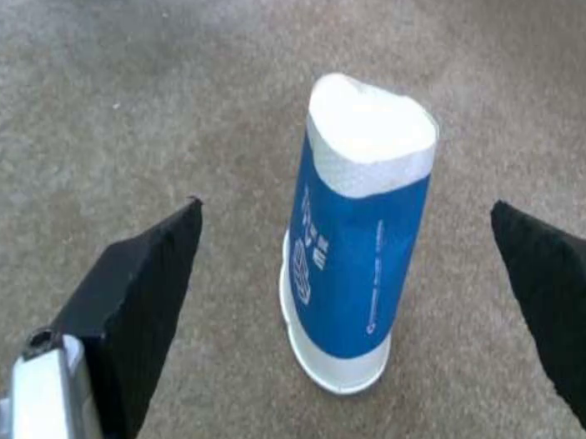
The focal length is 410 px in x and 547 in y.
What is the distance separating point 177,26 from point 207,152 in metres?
0.150

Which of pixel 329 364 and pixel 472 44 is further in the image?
pixel 472 44

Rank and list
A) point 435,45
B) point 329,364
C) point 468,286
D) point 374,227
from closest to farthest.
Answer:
point 374,227
point 329,364
point 468,286
point 435,45

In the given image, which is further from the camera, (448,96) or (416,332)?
(448,96)

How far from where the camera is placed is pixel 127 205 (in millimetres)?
315

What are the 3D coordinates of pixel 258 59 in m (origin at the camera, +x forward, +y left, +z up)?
(0.436, 0.036, 0.128)

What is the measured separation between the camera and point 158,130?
0.359 m

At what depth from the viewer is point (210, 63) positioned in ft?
1.371

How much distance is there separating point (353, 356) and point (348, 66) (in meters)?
0.288

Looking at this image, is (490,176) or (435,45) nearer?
(490,176)

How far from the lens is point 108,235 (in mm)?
299

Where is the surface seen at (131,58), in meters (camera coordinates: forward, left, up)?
(0.402, 0.156, 0.117)

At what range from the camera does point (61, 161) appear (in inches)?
12.88

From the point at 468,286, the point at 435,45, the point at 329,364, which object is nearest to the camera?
the point at 329,364

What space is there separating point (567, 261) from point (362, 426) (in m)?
0.184

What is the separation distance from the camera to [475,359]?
0.938 feet

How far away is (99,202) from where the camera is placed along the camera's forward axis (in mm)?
312

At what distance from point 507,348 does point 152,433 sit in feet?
0.812

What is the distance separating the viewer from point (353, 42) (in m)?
0.484

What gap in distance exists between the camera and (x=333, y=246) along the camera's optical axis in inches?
8.35

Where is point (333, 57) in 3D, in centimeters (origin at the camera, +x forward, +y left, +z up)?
(46.1, -4.7, 13.8)

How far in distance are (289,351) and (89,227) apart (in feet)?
0.525

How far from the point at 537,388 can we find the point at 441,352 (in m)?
0.069
